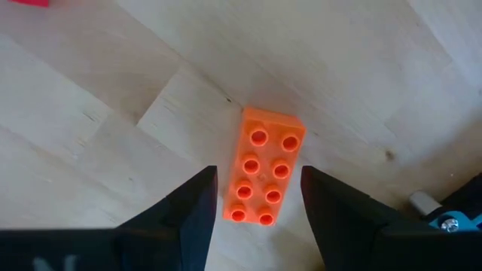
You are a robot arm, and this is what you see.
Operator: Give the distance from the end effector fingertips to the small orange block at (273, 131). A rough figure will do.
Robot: 3 cm
